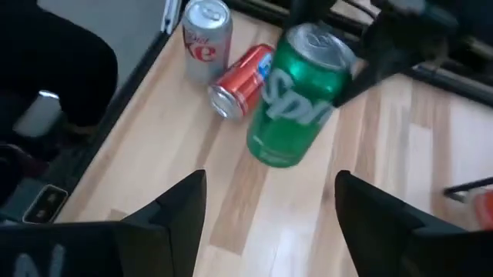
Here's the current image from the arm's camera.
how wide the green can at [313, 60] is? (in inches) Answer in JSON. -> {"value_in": 2.3}
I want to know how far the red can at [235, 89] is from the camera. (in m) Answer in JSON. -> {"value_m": 0.347}
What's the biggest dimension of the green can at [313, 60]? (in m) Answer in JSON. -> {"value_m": 0.138}
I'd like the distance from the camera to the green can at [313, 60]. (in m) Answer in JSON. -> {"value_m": 0.179}
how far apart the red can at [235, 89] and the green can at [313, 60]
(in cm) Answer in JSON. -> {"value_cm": 18.0}
